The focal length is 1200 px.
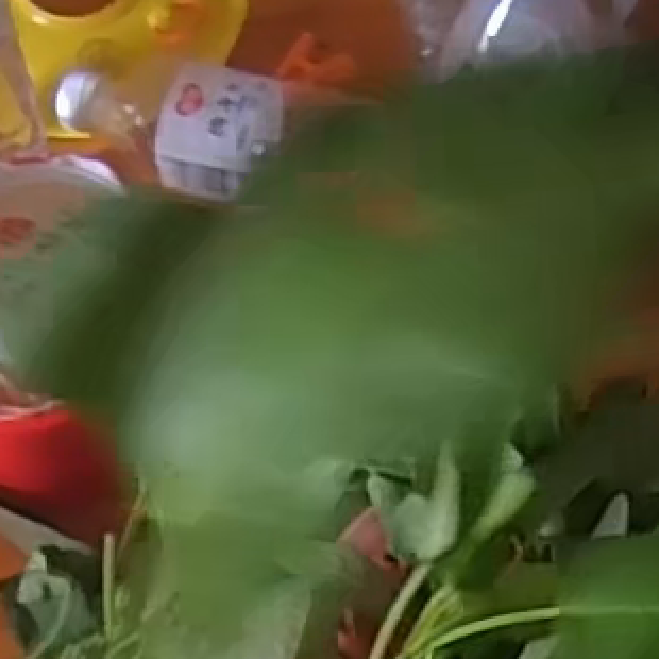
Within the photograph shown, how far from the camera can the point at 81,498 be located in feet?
1.74

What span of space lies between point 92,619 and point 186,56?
319 millimetres

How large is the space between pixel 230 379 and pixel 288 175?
0.102 ft

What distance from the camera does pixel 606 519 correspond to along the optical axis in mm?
457

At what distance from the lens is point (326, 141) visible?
0.17 metres

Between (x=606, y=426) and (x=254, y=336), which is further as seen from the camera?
(x=606, y=426)

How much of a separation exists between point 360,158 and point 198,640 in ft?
1.07

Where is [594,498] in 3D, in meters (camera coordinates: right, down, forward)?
(0.101, 0.065, 0.455)

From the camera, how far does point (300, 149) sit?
173 mm

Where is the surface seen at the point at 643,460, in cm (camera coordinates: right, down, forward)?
(12.1, 5.1, 46.1)

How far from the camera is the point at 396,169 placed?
172mm

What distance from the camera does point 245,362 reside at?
161 millimetres

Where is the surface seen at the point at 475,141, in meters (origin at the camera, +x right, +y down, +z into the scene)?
(0.021, -0.027, 0.174)

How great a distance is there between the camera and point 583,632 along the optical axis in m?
0.24

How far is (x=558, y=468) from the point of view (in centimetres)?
45.0

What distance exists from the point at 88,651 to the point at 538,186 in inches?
14.36

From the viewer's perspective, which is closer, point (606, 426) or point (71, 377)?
point (71, 377)

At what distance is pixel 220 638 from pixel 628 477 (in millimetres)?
168

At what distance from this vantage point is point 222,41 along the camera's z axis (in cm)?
68.7

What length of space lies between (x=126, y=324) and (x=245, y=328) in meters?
0.02
